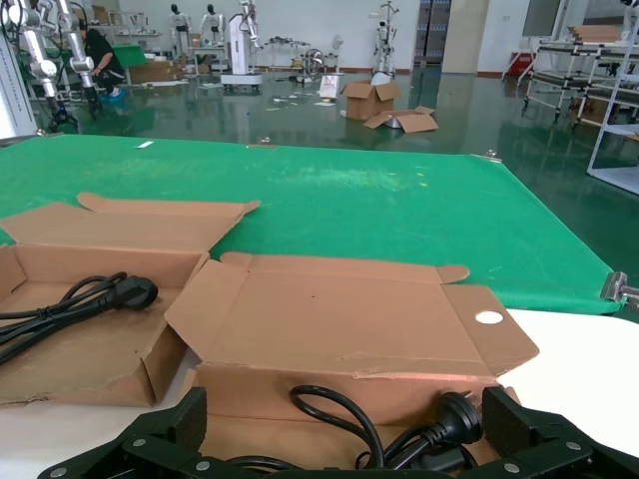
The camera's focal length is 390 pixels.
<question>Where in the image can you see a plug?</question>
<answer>(x=454, y=420)</answer>
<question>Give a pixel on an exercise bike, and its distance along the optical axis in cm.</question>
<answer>Can't see any exercise bike</answer>
